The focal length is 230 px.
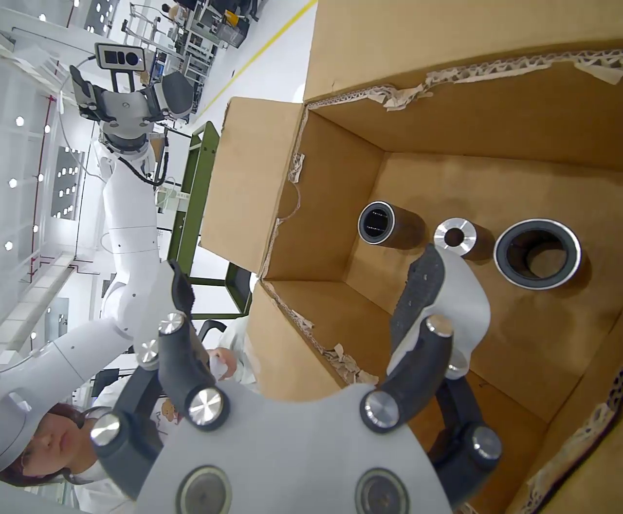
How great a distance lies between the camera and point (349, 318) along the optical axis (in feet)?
0.912

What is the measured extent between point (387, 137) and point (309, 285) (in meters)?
0.221

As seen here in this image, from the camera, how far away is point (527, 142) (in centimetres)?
17.3

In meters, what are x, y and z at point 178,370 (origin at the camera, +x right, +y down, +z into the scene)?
(-0.037, 0.036, 0.067)

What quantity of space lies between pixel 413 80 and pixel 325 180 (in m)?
0.165

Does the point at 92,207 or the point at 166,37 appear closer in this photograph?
the point at 166,37

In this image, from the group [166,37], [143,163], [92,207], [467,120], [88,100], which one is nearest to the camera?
[467,120]

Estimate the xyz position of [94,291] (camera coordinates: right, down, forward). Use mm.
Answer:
(-4496, 924, 4782)

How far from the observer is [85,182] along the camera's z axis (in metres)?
4.718

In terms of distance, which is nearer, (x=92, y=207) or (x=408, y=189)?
(x=408, y=189)

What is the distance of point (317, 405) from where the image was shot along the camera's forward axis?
0.058 m

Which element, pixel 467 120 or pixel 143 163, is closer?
pixel 467 120

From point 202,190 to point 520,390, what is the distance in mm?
846

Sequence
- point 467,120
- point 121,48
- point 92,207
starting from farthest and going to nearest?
point 92,207
point 121,48
point 467,120

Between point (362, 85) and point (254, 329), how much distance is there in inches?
11.84

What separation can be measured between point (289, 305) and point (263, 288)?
5.3cm

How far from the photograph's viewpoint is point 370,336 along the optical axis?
25.0cm

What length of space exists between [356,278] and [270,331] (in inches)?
6.61

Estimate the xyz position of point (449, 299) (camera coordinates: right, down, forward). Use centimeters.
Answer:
(5.1, 1.8, 7.8)

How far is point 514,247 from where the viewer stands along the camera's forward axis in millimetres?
164

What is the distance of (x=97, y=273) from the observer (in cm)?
484.9

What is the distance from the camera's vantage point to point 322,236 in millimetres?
342

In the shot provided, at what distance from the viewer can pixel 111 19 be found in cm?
407.4
